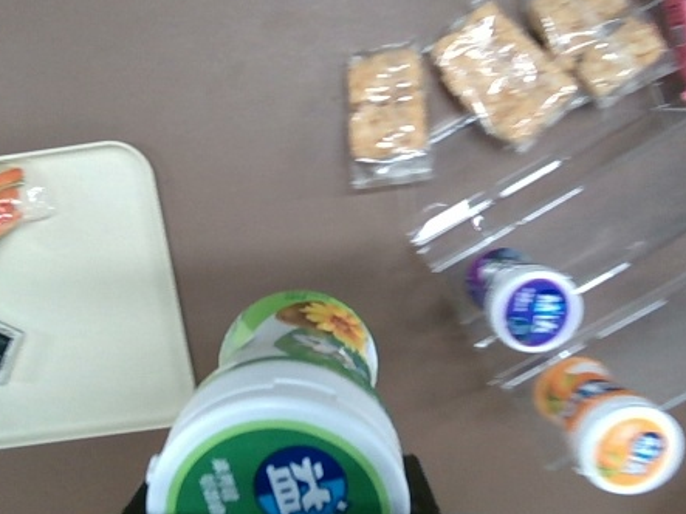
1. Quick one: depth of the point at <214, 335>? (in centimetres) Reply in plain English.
Roughly 55.1 centimeters.
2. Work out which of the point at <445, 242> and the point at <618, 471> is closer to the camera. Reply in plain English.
The nearer one is the point at <618, 471>.
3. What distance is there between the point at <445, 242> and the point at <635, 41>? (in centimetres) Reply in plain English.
About 21.6 centimeters apart.
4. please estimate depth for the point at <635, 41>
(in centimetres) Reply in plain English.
Close to 46.3 centimeters.
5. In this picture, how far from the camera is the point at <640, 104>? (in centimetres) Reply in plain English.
Maybe 52.2 centimeters.
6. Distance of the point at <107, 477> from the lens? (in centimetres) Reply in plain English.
Approximately 57.4 centimeters.
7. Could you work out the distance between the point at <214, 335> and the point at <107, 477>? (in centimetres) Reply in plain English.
Somewhere around 18.5 centimeters.
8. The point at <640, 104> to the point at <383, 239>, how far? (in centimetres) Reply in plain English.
I get 25.0 centimeters.
